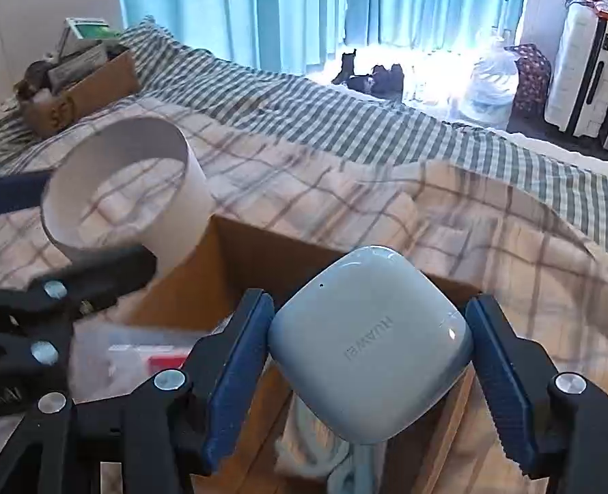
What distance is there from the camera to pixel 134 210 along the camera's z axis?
445mm

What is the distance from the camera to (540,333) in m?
0.312

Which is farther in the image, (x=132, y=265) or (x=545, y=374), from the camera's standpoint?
(x=132, y=265)

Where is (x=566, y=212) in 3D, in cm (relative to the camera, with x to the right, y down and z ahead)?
(29.1, -3.2, 40.4)

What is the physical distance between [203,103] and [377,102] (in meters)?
0.276

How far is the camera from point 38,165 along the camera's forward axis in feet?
1.531

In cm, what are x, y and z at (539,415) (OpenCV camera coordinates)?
(4.1, 3.3, 6.4)

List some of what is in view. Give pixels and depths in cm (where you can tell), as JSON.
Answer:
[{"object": "grey-blue cable", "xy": [358, 490]}, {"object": "pale blue earbud case", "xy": [371, 340], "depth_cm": 10.6}]

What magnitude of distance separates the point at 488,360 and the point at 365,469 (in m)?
0.198

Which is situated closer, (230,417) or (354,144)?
(230,417)

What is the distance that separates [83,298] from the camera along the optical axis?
0.127 m

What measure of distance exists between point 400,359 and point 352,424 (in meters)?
0.021

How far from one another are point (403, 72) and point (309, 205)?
182.7 centimetres

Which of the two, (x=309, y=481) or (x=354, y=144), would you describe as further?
(x=354, y=144)

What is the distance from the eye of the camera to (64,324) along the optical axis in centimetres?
11.4

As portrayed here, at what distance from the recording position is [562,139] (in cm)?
162.6

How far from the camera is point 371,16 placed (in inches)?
82.94

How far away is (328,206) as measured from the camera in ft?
1.482
